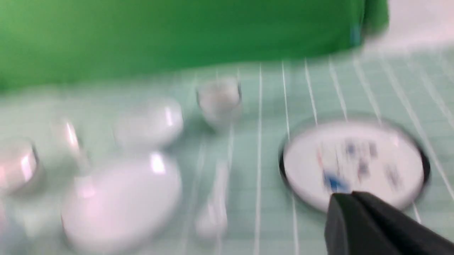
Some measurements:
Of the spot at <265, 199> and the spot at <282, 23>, the spot at <265, 199> is lower.
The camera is 14.5 inches above the table.
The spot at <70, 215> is 0.7 inches above the table.
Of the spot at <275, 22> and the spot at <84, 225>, the spot at <84, 225> is lower.
